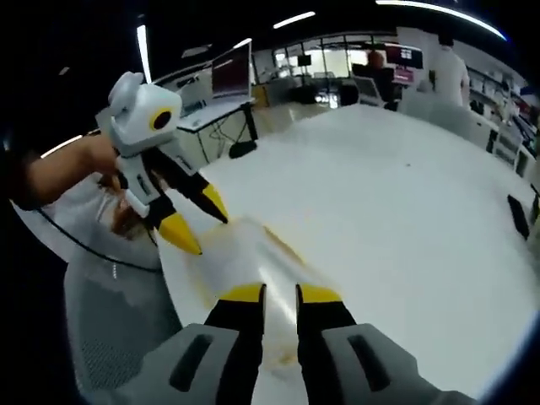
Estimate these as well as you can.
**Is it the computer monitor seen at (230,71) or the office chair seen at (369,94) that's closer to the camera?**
The computer monitor

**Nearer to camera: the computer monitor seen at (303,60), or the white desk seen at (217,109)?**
The white desk

